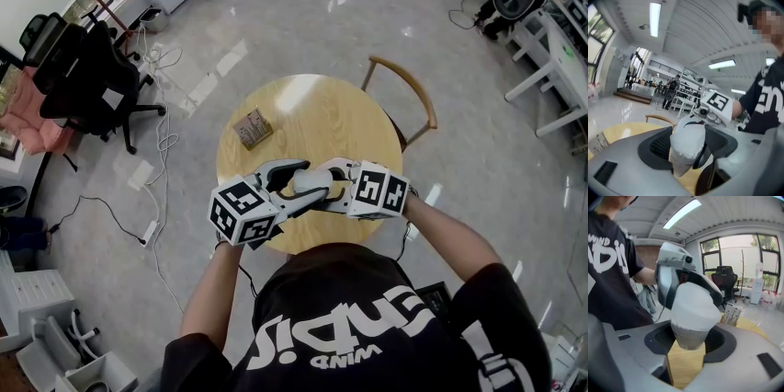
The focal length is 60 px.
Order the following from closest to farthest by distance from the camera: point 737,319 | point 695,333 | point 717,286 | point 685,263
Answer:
point 695,333 → point 685,263 → point 737,319 → point 717,286

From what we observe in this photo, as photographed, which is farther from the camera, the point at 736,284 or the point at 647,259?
the point at 647,259

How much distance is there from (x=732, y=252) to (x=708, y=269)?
1403 millimetres

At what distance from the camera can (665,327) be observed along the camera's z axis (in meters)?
0.079

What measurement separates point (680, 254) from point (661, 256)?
0.042 meters

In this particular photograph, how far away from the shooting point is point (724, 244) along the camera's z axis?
1.669 meters

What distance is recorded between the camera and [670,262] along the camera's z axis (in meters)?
0.114

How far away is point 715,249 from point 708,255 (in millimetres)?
480

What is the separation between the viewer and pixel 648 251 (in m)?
1.912

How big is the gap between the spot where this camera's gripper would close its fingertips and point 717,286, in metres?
1.315

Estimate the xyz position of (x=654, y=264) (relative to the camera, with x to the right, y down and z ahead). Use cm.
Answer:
(-140.2, -130.1, 223.1)

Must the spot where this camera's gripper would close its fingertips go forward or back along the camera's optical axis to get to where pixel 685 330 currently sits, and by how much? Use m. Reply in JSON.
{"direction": "back", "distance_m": 0.036}

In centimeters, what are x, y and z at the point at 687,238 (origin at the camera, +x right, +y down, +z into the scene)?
(2.5, -302.2, 234.4)

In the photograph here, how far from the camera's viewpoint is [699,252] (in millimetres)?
2432

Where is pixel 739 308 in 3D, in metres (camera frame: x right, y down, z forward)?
(0.277, 0.080, 0.226)

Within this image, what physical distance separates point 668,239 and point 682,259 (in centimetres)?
331.6

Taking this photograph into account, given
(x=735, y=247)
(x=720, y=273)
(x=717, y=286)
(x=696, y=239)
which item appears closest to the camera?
(x=720, y=273)

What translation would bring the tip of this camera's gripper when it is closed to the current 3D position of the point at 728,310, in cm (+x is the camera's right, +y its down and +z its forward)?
(24.3, 5.3, 17.1)

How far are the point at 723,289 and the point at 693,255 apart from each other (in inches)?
99.34

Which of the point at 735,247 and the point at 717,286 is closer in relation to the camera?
the point at 717,286

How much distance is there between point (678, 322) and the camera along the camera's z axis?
2.97 inches

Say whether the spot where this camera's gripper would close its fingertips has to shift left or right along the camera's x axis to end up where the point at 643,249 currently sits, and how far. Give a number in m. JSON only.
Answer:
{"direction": "left", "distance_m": 1.818}

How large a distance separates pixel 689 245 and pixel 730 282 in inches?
118.73

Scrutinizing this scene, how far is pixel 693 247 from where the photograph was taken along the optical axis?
249.8cm

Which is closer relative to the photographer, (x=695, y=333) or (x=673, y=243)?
(x=695, y=333)

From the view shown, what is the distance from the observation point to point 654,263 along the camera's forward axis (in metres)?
2.194

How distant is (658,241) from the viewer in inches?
69.55
